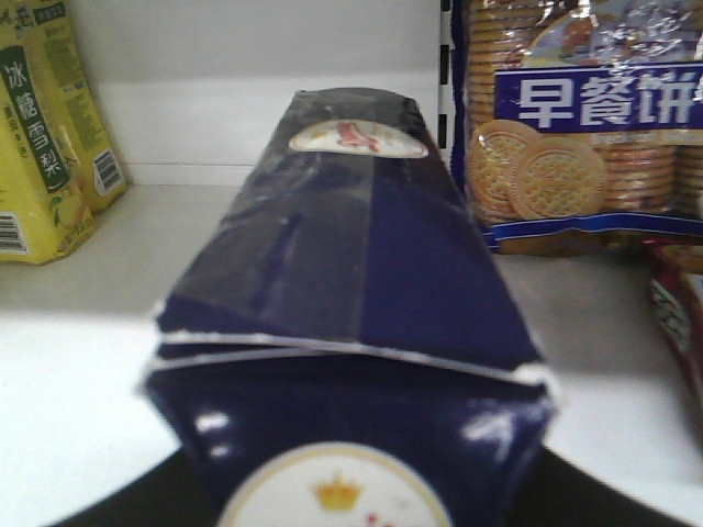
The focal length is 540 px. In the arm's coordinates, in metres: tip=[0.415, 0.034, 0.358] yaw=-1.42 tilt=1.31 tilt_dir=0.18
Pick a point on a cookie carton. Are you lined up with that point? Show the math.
Cookie carton: at (349, 373)
Spot straight below the gripper: (352, 380)
Error right in the picture ~ 0.003 m
Error up in the picture ~ -0.038 m
Picture right, in the arm's axes = (cos(yaw), sin(yaw)) = (cos(-1.42), sin(-1.42)) = (0.150, -0.989)
Picture up, in the arm's axes = (-sin(yaw), cos(yaw)) = (0.989, 0.150)
Move = error right * picture right + error up * picture up = 0.003 * (0.150, -0.989) + (-0.038) * (0.989, 0.150) = (-0.037, -0.009) m
Goal = tip + move = (0.415, 0.034) + (-0.037, -0.009) = (0.378, 0.025) m
Distance to move = sqrt((-0.037)**2 + (-0.009)**2) = 0.038 m
Lined up (within 0.02 m)? 0.038 >= 0.02, so no
